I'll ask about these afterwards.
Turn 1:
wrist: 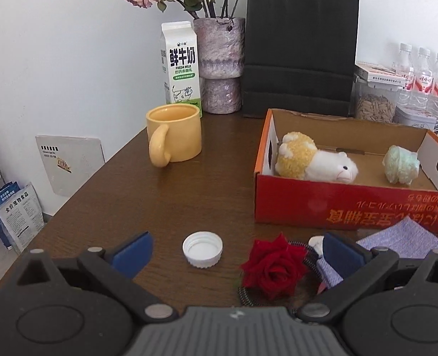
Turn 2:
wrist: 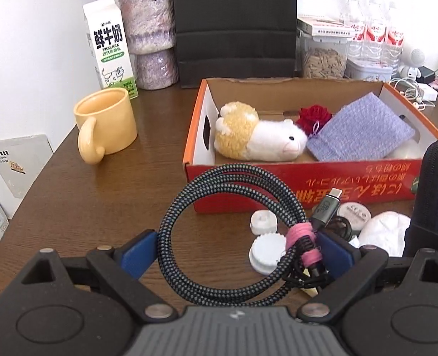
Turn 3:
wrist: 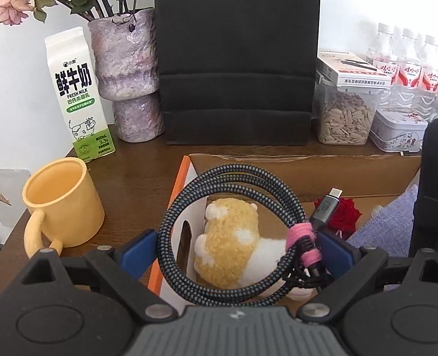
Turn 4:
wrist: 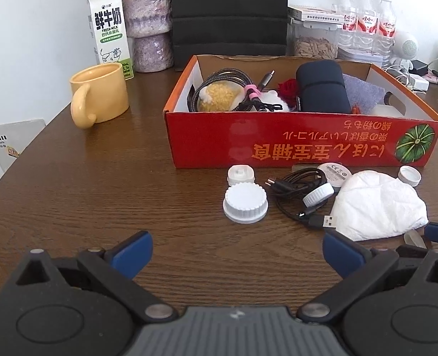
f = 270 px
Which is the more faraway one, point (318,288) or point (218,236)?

From the camera's viewpoint, the farther of point (318,288) and point (218,236) is point (218,236).

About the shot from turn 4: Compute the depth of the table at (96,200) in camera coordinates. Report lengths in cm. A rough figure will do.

The range from the camera to the table at (96,200) is 27 centimeters.

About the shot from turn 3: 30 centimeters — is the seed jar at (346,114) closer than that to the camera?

no

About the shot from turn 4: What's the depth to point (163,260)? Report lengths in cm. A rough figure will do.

Point (163,260) is at a depth of 21 centimeters.

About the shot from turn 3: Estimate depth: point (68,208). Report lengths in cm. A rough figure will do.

Point (68,208) sits 27 centimeters from the camera.

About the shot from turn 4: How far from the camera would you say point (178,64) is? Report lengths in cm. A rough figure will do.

Point (178,64) sits 58 centimeters from the camera.

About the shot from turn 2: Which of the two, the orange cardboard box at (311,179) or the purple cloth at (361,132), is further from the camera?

Comparing the orange cardboard box at (311,179) with the purple cloth at (361,132), the object at greater depth is the purple cloth.

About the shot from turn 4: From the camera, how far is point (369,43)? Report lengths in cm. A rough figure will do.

Looking through the camera, point (369,43) is about 55 centimeters away.

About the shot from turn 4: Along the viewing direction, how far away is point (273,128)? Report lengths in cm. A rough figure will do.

Point (273,128) sits 26 centimeters from the camera.

